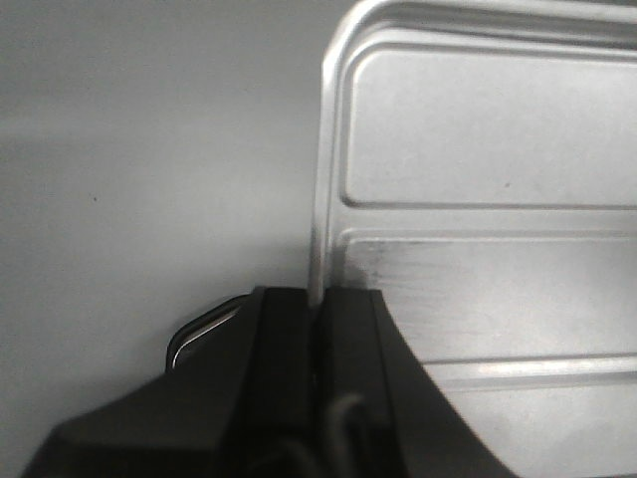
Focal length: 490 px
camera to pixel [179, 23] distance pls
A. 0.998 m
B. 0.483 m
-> A. 0.998 m
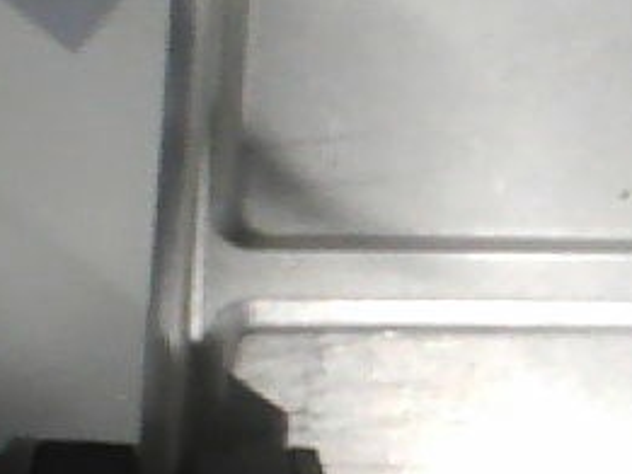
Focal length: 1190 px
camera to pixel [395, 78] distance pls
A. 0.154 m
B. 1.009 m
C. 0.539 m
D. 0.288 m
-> A. 0.154 m
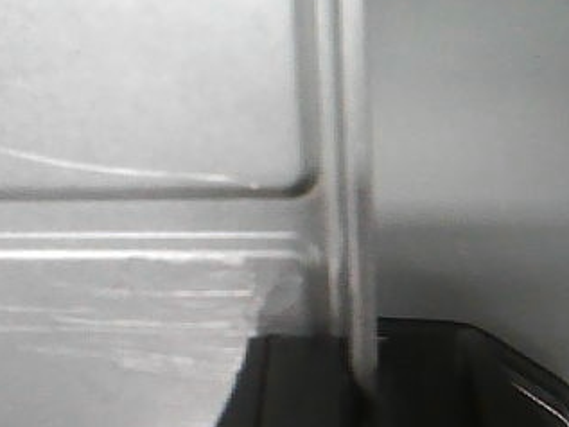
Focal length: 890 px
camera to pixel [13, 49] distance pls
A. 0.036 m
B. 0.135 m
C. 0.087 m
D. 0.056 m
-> B. 0.135 m
